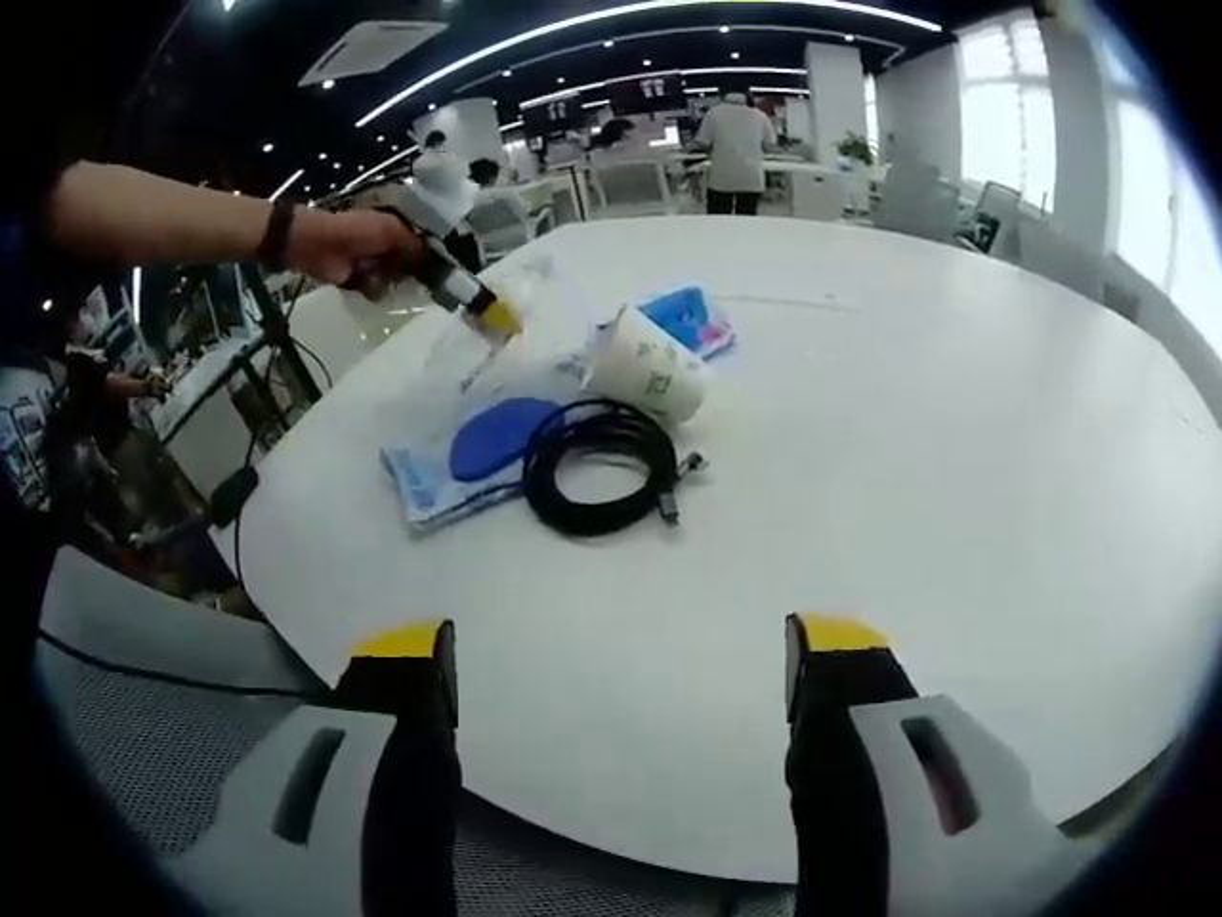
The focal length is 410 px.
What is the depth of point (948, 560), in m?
0.19
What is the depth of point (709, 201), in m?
2.31
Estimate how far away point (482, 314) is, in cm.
33.3
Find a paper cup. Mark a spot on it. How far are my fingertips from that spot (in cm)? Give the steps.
Where the fingertips would meet: at (650, 617), depth ≈ 12.8 cm
Paper cup: at (642, 367), depth ≈ 27.7 cm
Forward = object depth - fingertip depth = 27.7 - 12.8 = 14.9 cm
Right of the fingertips ≈ 0.6 cm
Down from the fingertips ≈ -11.4 cm
Distance = sqrt(forward^2 + right^2 + down^2) = sqrt(14.9^2 + 0.6^2 + (-11.4)^2) = 18.8 cm
